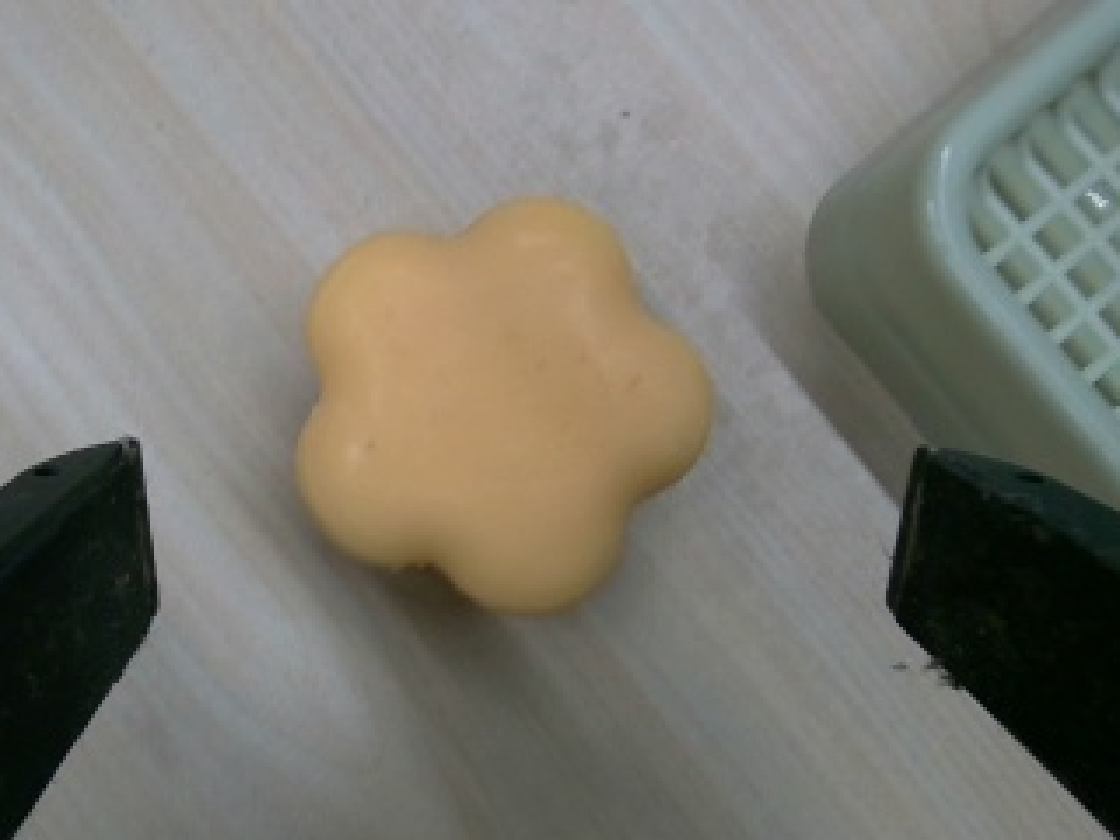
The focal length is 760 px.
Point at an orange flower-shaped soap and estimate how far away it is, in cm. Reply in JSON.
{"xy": [512, 411], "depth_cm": 10.9}
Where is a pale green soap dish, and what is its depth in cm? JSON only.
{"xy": [1076, 390], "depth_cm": 11.3}
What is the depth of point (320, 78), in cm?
14.6
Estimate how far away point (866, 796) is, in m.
0.141
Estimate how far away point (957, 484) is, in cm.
7.8
